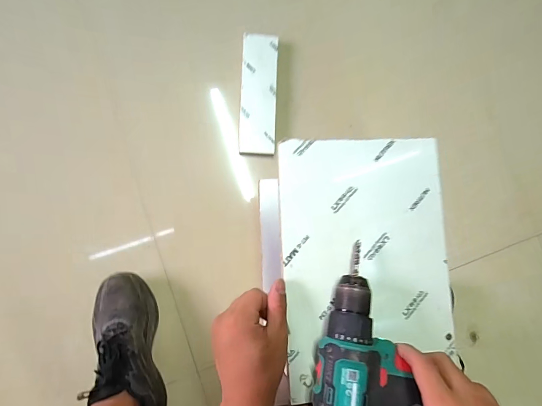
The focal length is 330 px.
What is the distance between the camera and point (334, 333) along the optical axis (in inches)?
13.34

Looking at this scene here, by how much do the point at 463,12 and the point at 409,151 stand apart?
109.8cm

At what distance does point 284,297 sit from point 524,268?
665 millimetres

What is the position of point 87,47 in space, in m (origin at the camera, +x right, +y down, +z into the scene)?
(-0.415, -0.351, 0.744)

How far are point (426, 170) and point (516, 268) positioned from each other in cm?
51.4

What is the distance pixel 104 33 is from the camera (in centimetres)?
75.0

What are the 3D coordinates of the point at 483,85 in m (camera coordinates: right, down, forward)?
(0.796, -0.441, 1.236)

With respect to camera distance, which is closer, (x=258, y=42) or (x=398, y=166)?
(x=398, y=166)

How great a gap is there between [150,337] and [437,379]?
0.487m

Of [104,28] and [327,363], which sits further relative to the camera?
[104,28]

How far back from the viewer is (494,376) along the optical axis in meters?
0.684

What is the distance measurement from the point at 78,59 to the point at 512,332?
1.133 metres

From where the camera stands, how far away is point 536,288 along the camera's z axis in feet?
2.409

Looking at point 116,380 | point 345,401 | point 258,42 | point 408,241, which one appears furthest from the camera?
point 258,42

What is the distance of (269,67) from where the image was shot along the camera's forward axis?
0.691m

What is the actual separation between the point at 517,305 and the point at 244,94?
75.1 centimetres

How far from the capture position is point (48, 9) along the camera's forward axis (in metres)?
0.673

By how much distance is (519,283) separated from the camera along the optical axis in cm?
73.0

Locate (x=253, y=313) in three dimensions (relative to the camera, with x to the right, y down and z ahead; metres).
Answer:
(-0.018, 0.113, 0.339)

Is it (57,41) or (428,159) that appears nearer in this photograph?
(428,159)

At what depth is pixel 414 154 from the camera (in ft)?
1.328

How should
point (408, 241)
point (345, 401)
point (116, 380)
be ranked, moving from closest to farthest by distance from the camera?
point (345, 401) → point (408, 241) → point (116, 380)

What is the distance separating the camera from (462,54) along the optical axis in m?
1.231
